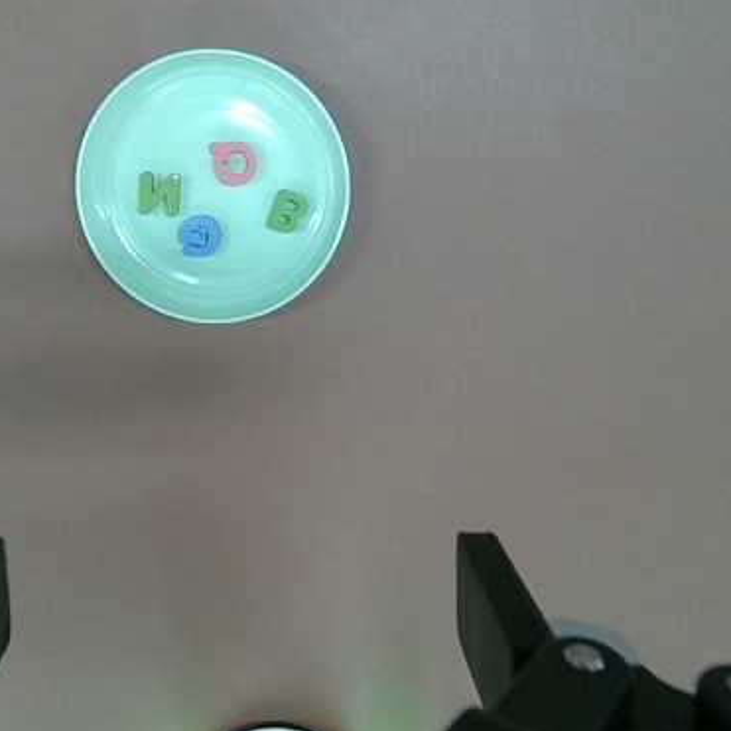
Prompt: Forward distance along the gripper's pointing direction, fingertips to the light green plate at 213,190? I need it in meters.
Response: 0.420 m

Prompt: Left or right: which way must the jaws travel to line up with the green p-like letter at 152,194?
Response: Left

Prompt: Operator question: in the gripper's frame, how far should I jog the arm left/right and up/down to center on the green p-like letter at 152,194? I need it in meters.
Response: Left 0.082 m, then up 0.069 m

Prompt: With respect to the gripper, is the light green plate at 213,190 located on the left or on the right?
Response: Left

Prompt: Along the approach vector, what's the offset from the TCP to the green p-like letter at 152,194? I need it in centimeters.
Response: 41.9 cm

